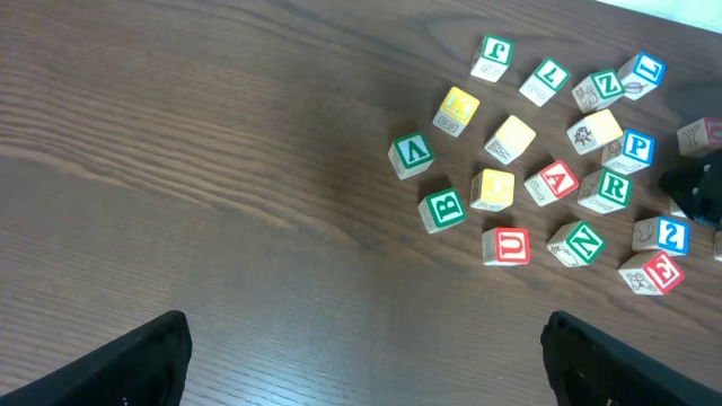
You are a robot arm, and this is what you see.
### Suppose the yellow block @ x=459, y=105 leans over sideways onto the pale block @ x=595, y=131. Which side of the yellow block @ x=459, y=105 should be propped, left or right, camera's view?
Right

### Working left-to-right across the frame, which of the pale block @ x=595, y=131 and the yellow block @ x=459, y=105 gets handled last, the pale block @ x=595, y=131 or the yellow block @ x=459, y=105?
The pale block

